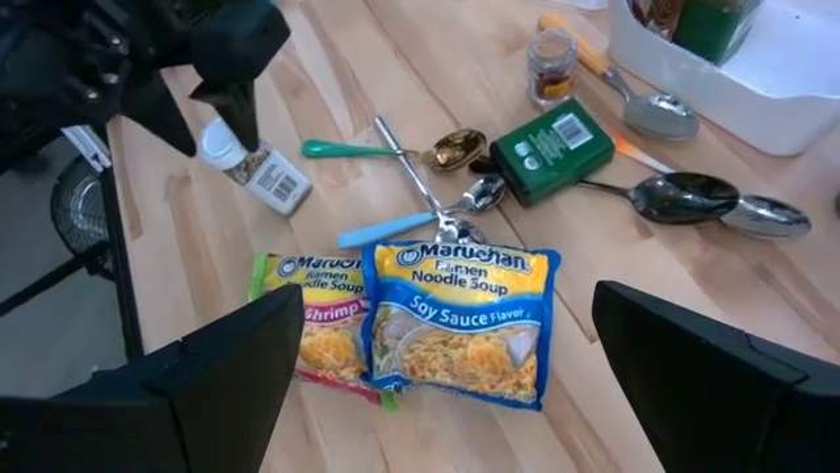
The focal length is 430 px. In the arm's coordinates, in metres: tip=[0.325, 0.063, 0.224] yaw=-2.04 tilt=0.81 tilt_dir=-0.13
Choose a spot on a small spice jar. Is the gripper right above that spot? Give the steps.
Small spice jar: pixel (553, 47)
Going straight down, the gripper lands at: (537, 371)
Error right in the picture ≈ 0.042 m
Error up in the picture ≈ 0.245 m
Picture right, in the arm's axes = (cos(yaw), sin(yaw)) = (cos(-2.04), sin(-2.04)) = (-0.452, -0.892)
Picture up, in the arm's axes = (-sin(yaw), cos(yaw)) = (0.892, -0.452)
Move = error right × picture right + error up × picture up = 0.042 × (-0.452, -0.892) + 0.245 × (0.892, -0.452) = (0.200, -0.148) m
Target = tip + move = (0.325, 0.063) + (0.200, -0.148) = (0.525, -0.085) m
Distance to move = √(0.200² + (-0.148)²) = 0.249 m
Lined up (within 0.02 m)? 0.249 ≥ 0.02, so no
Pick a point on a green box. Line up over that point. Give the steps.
Green box: pixel (555, 150)
Going straight down, the gripper lands at: (537, 371)
Error right in the picture ≈ 0.033 m
Error up in the picture ≈ 0.166 m
Picture right, in the arm's axes = (cos(yaw), sin(yaw)) = (cos(-2.04), sin(-2.04)) = (-0.452, -0.892)
Picture up, in the arm's axes = (-sin(yaw), cos(yaw)) = (0.892, -0.452)
Move = error right × picture right + error up × picture up = 0.033 × (-0.452, -0.892) + 0.166 × (0.892, -0.452) = (0.133, -0.104) m
Target = tip + move = (0.325, 0.063) + (0.133, -0.104) = (0.458, -0.041) m
Distance to move = √(0.133² + (-0.104)²) = 0.169 m
Lined up already (within 0.02 m)? 0.169 ≥ 0.02, so no
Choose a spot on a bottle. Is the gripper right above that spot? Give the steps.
Bottle: pixel (257, 170)
Going straight down, the gripper lands at: (537, 371)
Error right in the picture ≈ -0.206 m
Error up in the picture ≈ 0.163 m
Picture right, in the arm's axes = (cos(yaw), sin(yaw)) = (cos(-2.04), sin(-2.04)) = (-0.452, -0.892)
Picture up, in the arm's axes = (-sin(yaw), cos(yaw)) = (0.892, -0.452)
Move = error right × picture right + error up × picture up = -0.206 × (-0.452, -0.892) + 0.163 × (0.892, -0.452) = (0.239, 0.110) m
Target = tip + move = (0.325, 0.063) + (0.239, 0.110) = (0.564, 0.173) m
Distance to move = √(0.239² + 0.110²) = 0.263 m
Lined up (within 0.02 m)? 0.263 ≥ 0.02, so no
